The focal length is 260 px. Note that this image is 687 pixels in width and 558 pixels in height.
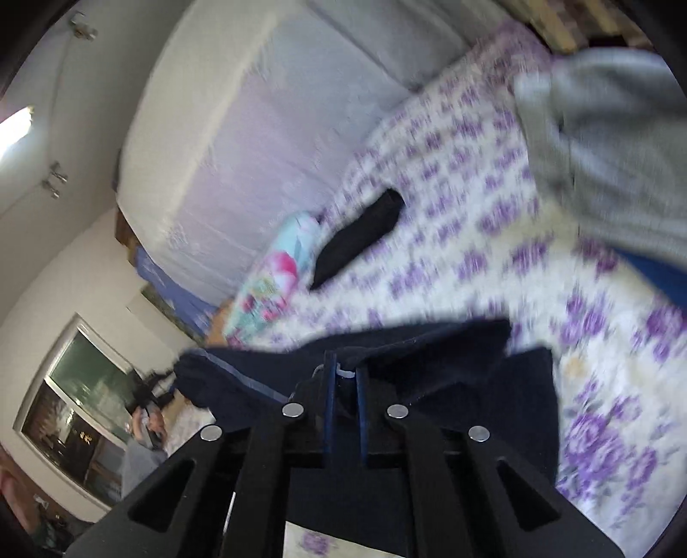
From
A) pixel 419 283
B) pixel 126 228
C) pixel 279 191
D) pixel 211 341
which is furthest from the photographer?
pixel 126 228

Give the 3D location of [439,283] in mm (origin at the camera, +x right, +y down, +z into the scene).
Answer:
(116, -11, 310)

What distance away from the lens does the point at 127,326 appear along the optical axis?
1.52m

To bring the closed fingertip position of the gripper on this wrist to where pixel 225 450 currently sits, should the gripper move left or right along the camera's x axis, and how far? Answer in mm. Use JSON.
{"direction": "left", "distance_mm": 36}

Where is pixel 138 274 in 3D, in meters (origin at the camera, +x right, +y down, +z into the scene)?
(-1.725, -0.152, 1.701)

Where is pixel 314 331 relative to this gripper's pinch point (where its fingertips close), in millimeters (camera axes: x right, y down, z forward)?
(-61, 41, 384)

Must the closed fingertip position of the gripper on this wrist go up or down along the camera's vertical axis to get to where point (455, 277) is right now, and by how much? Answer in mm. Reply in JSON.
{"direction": "up", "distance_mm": 53}

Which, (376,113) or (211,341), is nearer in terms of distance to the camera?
(376,113)

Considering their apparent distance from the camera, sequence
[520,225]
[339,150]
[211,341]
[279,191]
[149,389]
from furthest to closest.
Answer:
[211,341], [279,191], [339,150], [149,389], [520,225]

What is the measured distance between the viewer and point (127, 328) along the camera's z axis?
4.956ft

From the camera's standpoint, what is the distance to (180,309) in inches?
67.96

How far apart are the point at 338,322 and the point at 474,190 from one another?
0.32 metres

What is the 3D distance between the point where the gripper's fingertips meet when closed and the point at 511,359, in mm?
120

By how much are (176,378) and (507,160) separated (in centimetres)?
85.8

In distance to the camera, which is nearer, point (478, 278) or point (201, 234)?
point (478, 278)

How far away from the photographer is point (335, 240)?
0.69 metres

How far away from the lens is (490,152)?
0.41 m

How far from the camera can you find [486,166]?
0.39m

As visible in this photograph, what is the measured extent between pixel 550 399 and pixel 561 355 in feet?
0.11

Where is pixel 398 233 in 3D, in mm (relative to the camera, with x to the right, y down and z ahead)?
(104, -116, 501)

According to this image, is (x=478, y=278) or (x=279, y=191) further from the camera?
(x=279, y=191)

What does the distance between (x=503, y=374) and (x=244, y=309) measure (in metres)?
0.79

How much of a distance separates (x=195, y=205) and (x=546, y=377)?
4.249 feet

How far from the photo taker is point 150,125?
2.657ft

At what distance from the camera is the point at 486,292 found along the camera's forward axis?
0.24 m

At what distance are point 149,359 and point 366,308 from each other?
1.99 m

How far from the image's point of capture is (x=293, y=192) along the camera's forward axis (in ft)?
3.07
